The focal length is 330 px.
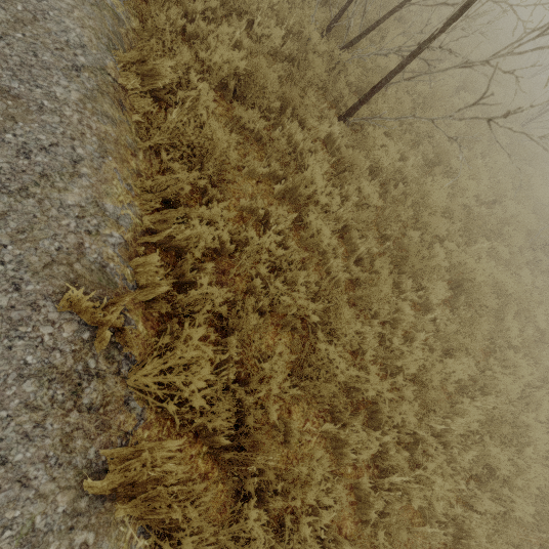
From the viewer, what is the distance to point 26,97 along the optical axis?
255cm

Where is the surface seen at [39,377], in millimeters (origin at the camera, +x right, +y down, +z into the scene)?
(-1457, 632, 2110)

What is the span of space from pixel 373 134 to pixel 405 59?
1164mm

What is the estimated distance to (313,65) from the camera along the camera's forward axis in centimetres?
500

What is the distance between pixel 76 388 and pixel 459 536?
484 cm

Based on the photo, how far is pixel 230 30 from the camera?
4.34 metres

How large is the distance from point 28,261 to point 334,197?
11.5 ft

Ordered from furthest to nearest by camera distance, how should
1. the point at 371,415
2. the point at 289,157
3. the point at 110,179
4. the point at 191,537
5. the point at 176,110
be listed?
the point at 289,157 > the point at 371,415 > the point at 176,110 > the point at 110,179 > the point at 191,537

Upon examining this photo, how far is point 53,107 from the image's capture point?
104 inches

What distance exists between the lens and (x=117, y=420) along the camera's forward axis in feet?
7.77

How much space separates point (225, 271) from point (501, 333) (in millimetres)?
5662

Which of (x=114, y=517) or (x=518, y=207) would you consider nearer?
(x=114, y=517)

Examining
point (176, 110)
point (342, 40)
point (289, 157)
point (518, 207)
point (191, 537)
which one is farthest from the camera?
point (518, 207)

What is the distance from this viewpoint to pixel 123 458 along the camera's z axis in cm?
224

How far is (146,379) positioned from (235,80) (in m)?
3.92

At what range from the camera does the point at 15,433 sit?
1.98m

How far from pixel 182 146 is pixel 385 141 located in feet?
13.3

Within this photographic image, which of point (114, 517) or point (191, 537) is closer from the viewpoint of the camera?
point (114, 517)

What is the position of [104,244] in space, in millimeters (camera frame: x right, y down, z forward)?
(-1339, -248, 2623)

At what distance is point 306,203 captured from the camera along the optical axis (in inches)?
189

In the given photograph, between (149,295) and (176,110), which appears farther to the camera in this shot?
(176,110)

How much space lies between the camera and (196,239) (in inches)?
127

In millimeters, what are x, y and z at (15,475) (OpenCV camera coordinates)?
(-1444, 1119, 1932)
